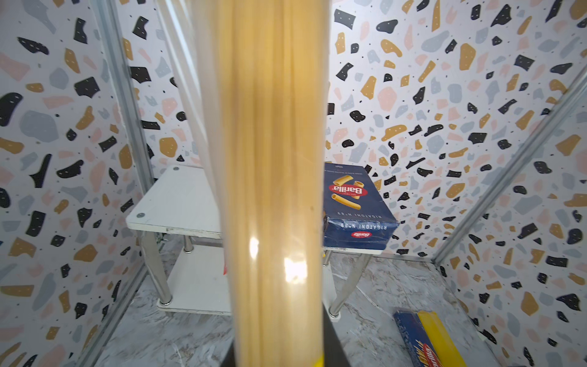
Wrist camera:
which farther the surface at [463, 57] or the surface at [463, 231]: the surface at [463, 231]
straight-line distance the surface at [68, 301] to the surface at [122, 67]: 0.530 m
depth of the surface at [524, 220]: 0.662 m
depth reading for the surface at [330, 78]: 0.554 m
